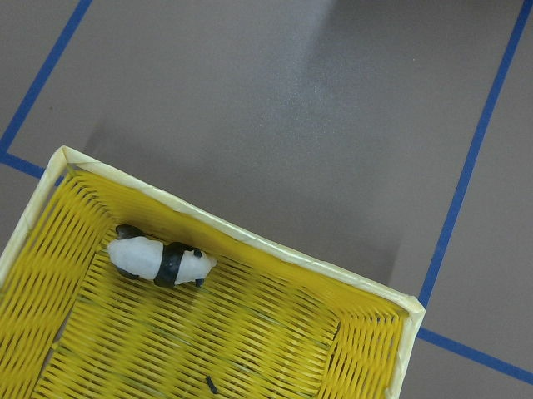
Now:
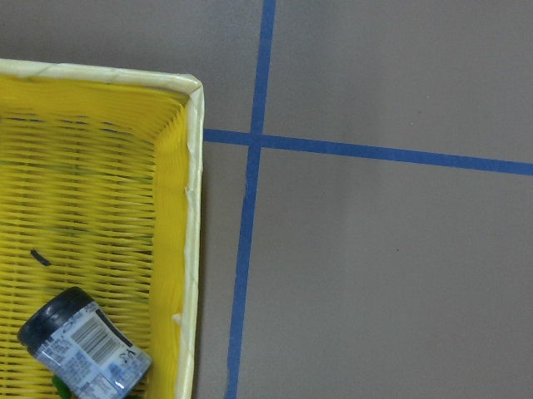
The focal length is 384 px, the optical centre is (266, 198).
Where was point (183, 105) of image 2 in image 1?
[399, 317]
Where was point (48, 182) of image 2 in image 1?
[239, 320]
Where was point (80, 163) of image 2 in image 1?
[269, 311]
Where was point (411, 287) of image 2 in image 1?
out of view
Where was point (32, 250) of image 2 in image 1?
[208, 376]
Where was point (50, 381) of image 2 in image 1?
out of view
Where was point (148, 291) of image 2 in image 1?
out of view
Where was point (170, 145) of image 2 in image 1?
[367, 337]
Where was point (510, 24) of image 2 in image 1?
out of view
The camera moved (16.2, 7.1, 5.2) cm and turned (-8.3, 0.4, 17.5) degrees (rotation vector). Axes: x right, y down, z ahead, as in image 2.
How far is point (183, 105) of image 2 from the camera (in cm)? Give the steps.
Same point in image 1: (399, 317)
Lens distortion: small
With the camera's turn undone = (399, 317) rotated by (8.3, -0.4, -17.5) degrees = (413, 216)
Parallax in x = 413 − 183 = 230 px
Pixels from centre = 413 − 266 = 147 px
Depth = (focal length × move right − pixels from centre × move ahead) / parallax = (384 × 16.2 − 147 × 5.2) / 230 = (6220.8 − 764.4) / 230 = 5456.4 / 230 = 23.7 cm
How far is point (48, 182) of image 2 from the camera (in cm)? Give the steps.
Same point in image 1: (239, 320)
Lens distortion: small
With the camera's turn undone = (239, 320) rotated by (8.3, -0.4, -17.5) degrees = (266, 265)
Parallax in x = 266 − 48 = 218 px
Pixels from centre = 266 − 266 = 0 px
Depth = (focal length × move right − pixels from centre × move ahead) / parallax = (384 × 16.2 − 0 × 5.2) / 218 = (6220.8 − 0) / 218 = 6220.8 / 218 = 28.5 cm
